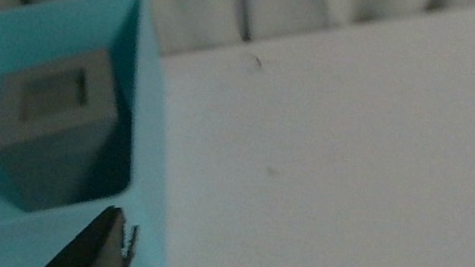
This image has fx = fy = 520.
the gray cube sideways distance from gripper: left by 6 in
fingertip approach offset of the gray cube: 9 in
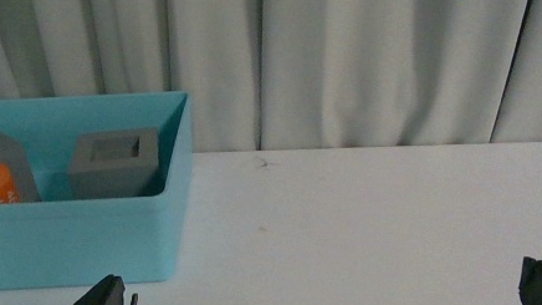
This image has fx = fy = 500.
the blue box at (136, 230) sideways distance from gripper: left by 5 in
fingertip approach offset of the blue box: 11 in
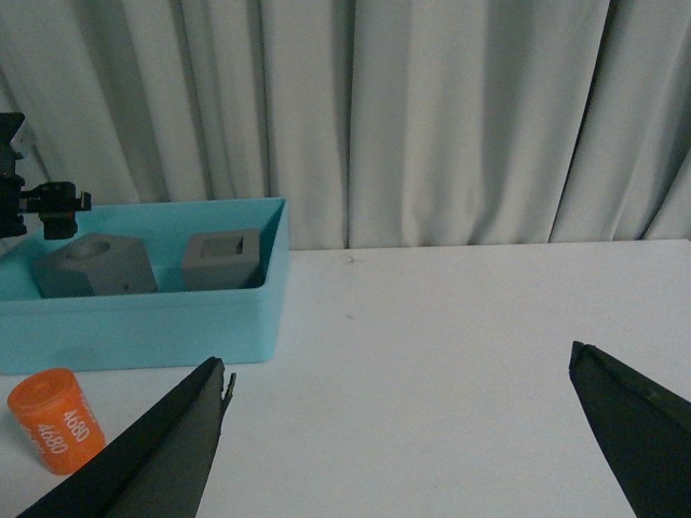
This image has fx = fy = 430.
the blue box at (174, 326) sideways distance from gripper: left by 7 in
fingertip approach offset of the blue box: 10 in
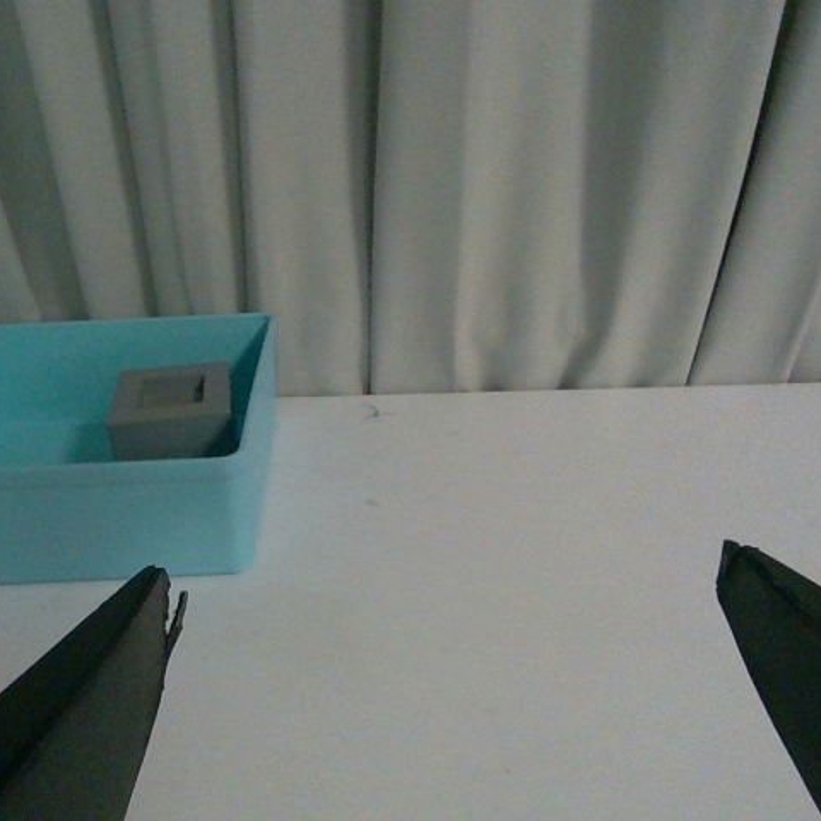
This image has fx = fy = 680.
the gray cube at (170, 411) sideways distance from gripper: left by 6 in
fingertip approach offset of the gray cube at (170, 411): 14 in
